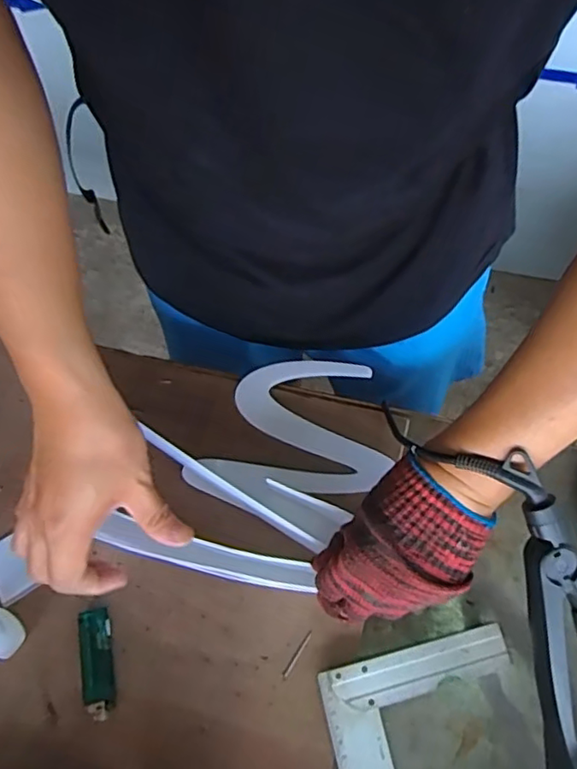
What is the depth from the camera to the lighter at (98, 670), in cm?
46.7
